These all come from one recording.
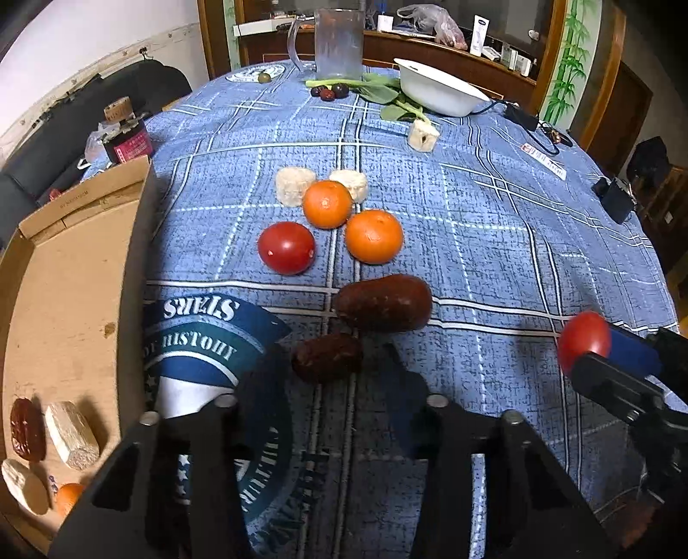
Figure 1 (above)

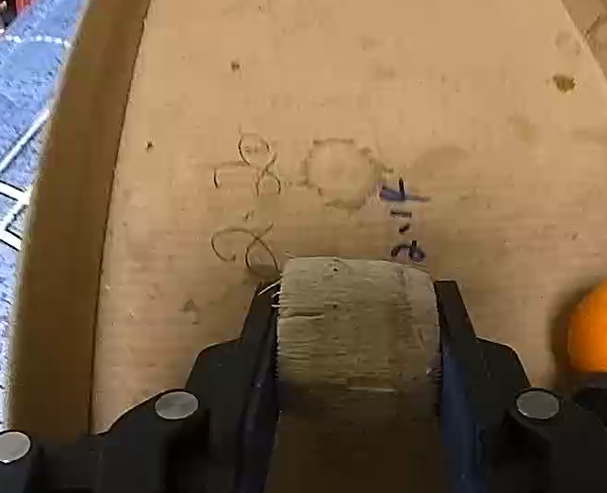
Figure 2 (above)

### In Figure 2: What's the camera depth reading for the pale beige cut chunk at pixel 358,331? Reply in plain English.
It's about 4 inches away.

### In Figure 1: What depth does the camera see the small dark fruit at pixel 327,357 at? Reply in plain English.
The small dark fruit at pixel 327,357 sits about 4 inches away.

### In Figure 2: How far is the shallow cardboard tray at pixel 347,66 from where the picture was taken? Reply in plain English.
Depth: 8 inches.

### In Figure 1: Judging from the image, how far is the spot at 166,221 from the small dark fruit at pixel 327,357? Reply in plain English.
roughly 7 inches

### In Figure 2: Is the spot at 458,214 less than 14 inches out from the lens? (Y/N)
Y

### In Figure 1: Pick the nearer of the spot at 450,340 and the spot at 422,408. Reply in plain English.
The spot at 422,408 is closer.

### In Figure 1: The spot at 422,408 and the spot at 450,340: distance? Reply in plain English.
About 3 inches apart.

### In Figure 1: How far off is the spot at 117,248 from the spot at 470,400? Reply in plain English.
10 inches or so.

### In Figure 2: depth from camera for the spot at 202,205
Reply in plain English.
7 inches or so.

